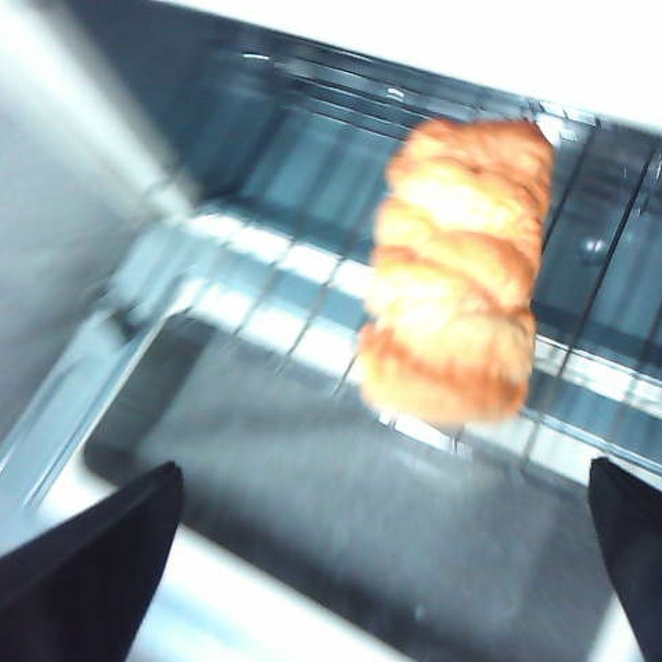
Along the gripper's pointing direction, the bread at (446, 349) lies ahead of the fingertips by 6.1 centimeters.
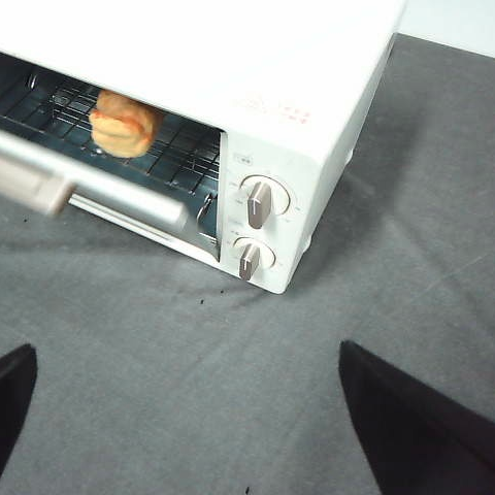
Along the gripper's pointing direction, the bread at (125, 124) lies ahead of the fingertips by 28.0 centimeters.
